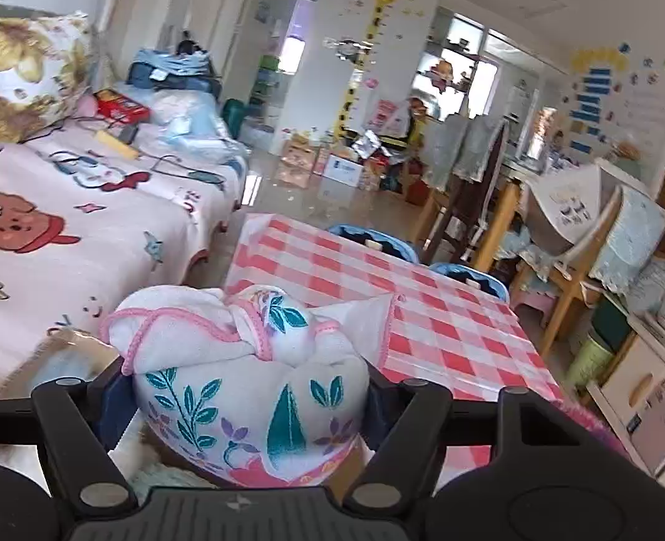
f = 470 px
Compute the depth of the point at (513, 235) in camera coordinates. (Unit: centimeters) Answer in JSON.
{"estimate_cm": 218}
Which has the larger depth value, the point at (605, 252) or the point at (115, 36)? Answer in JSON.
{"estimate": "point at (115, 36)"}
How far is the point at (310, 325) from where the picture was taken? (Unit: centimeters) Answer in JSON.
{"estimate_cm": 12}
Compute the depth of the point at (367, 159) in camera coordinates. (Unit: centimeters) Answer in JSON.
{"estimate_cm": 406}
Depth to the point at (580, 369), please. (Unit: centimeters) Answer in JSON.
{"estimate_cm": 180}
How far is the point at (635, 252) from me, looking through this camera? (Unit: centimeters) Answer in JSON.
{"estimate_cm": 171}
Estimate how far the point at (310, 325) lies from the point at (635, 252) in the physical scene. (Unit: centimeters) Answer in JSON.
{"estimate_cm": 208}
